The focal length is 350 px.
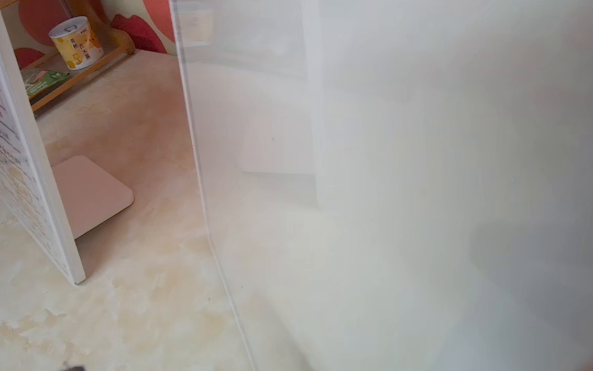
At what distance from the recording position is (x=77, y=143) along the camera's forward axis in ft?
1.603

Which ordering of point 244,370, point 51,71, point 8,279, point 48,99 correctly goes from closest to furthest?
point 244,370
point 8,279
point 48,99
point 51,71

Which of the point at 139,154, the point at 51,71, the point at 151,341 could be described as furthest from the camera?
the point at 51,71

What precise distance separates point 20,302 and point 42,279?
0.089 feet

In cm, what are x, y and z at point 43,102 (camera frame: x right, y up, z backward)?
(-44.0, 13.4, -55.0)

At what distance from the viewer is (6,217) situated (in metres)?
0.403

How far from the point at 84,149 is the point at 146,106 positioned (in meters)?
0.113

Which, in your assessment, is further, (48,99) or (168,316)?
(48,99)

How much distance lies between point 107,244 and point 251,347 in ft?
0.656

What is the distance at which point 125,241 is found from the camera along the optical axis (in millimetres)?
356

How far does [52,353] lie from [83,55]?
1.708 feet

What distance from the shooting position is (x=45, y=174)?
259 mm

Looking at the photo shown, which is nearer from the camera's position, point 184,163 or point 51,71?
point 184,163

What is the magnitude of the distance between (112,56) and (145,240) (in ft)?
1.457

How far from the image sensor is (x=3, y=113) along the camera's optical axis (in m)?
0.254

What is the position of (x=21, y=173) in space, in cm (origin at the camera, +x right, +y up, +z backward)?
(-25.4, 1.1, -28.9)

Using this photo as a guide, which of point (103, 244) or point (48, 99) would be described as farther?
point (48, 99)

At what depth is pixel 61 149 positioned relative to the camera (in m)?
0.484

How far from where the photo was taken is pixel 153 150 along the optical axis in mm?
450

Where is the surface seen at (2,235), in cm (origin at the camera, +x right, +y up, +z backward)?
(-36.3, -5.7, -38.3)

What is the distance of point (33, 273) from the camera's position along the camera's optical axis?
13.41 inches

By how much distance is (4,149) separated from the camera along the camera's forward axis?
30.0 centimetres

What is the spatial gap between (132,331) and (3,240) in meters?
0.237
